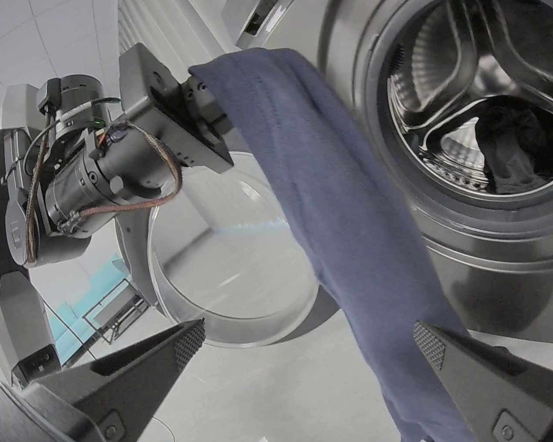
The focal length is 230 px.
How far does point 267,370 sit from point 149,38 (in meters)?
2.496

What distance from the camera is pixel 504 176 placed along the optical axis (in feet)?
0.799

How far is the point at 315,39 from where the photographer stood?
24.5 cm

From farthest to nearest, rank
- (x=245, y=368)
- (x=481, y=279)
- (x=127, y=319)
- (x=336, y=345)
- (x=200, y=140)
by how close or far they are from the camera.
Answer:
(x=127, y=319) → (x=245, y=368) → (x=336, y=345) → (x=481, y=279) → (x=200, y=140)

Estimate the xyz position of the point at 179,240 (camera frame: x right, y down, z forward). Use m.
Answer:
(-0.155, 0.032, 0.347)

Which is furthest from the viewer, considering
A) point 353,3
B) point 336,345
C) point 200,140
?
point 336,345

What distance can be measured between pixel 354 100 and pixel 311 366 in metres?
0.687

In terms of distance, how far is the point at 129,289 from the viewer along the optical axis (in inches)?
89.71

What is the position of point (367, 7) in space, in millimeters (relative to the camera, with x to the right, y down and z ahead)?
(97, -245, 178)

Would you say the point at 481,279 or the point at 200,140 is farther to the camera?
the point at 481,279

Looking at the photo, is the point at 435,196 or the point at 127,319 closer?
the point at 435,196

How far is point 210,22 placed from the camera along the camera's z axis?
94.3 centimetres

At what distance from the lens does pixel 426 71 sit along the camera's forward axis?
0.379 m

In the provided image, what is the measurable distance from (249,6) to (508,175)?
0.487 meters

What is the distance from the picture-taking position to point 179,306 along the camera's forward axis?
0.348m

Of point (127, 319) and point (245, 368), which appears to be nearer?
point (245, 368)

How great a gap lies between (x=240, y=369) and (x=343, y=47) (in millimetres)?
969

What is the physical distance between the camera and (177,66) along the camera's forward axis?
1.461 metres

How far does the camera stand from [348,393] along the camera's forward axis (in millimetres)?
463

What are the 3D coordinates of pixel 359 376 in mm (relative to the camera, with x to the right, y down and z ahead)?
(199, 401, 484)

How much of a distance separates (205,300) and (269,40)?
0.451m

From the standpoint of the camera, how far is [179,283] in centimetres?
37.4

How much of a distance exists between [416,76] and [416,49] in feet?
0.216
